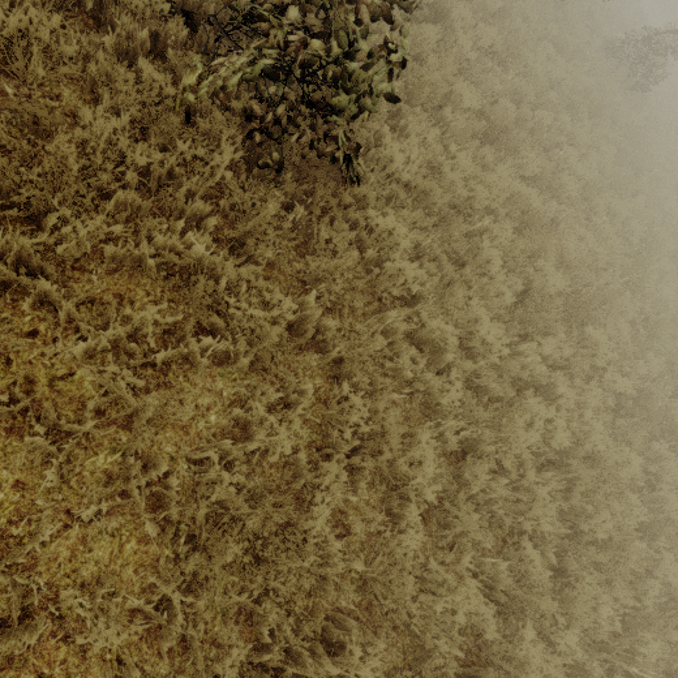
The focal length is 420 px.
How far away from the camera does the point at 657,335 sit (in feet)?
30.1

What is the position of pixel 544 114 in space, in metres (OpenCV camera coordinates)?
(4.64, -5.14, 9.29)

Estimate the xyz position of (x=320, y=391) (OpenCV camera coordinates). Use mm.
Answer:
(-197, 505, 4166)

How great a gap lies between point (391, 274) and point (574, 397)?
3.54m

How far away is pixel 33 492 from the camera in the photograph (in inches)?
105

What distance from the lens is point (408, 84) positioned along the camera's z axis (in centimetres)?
657

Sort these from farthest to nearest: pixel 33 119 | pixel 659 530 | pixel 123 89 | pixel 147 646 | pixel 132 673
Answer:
pixel 659 530
pixel 123 89
pixel 33 119
pixel 147 646
pixel 132 673

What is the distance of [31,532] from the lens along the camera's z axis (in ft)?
8.58

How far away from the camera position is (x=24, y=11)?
3165 millimetres

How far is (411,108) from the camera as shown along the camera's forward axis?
6.25 m

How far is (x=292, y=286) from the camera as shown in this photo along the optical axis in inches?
171

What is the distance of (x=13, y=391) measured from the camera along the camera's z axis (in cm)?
273

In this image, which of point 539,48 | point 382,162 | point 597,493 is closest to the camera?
point 382,162

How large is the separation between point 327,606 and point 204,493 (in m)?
1.47

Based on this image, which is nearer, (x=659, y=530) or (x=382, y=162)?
(x=382, y=162)

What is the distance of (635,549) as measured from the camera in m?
5.39

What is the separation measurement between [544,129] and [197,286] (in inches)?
335

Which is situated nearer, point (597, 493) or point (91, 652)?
point (91, 652)

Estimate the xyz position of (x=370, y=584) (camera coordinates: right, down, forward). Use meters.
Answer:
(0.27, 2.11, 3.78)

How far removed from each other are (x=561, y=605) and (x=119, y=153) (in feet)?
21.1

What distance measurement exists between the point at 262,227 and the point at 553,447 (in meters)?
4.59

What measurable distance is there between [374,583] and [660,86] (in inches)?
1112
